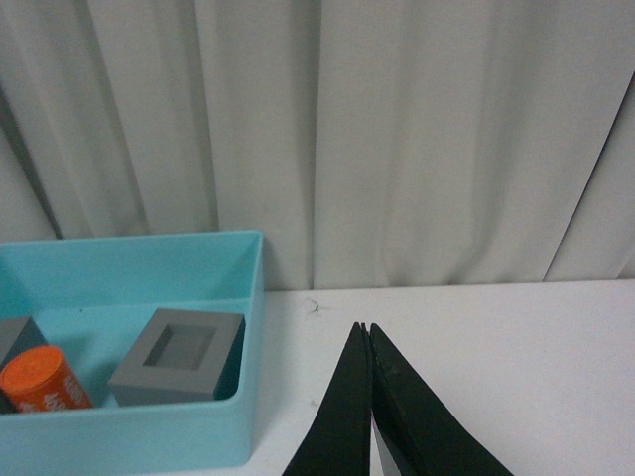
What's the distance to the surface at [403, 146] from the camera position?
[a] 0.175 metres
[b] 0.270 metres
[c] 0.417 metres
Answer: [c]
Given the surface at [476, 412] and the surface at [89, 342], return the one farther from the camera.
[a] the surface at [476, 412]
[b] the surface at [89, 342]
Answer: [b]
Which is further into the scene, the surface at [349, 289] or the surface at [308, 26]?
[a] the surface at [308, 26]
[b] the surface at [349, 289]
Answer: [b]
